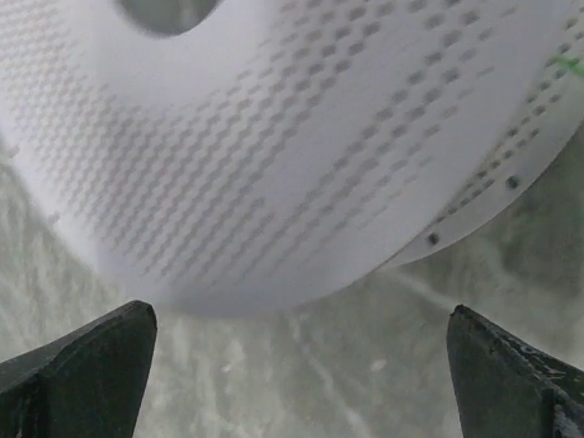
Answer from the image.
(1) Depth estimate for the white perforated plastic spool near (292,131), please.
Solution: Approximately 121 millimetres.
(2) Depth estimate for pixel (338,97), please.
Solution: Approximately 113 millimetres.
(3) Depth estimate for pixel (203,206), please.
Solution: Approximately 139 millimetres.
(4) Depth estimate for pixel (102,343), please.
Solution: Approximately 116 millimetres.
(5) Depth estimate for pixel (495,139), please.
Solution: Approximately 95 millimetres.
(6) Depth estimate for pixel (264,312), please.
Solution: Approximately 131 millimetres.
